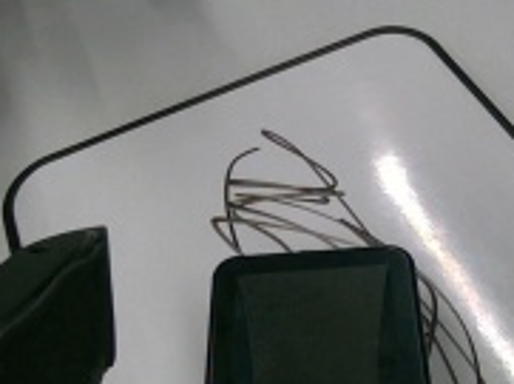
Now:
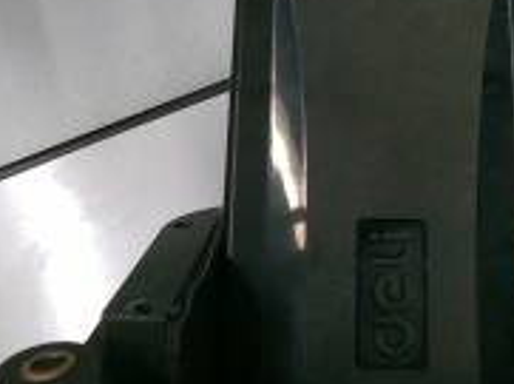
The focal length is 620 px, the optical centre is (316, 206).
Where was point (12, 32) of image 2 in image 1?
[70, 78]
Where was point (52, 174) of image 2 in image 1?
[101, 153]
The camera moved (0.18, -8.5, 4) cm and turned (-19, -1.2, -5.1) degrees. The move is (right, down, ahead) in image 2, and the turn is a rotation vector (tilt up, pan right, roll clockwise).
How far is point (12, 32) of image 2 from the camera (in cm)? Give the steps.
Same point in image 1: (70, 78)
Lens distortion: small
Without the rotation = (70, 78) rotated by (19, 1.2, 5.1) degrees = (75, -185)
Shift in y = -185 - 32 = -217 px
Pixels from centre = -185 - 206 = -391 px
Depth = (focal length × move down - pixels from centre × move ahead) / shift = (620 × (-8.5) - (-391) × 4) / (-217) = (-5270 - (-1564)) / (-217) = -3706 / (-217) = 17.1 cm
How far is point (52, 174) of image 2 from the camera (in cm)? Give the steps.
Same point in image 1: (101, 153)
Lens distortion: small
Without the rotation = (101, 153) rotated by (19, 1.2, 5.1) degrees = (112, -88)
Shift in y = -88 - 174 = -262 px
Pixels from centre = -88 - 206 = -294 px
Depth = (focal length × move down - pixels from centre × move ahead) / shift = (620 × (-8.5) - (-294) × 4) / (-262) = (-5270 - (-1176)) / (-262) = -4094 / (-262) = 15.6 cm
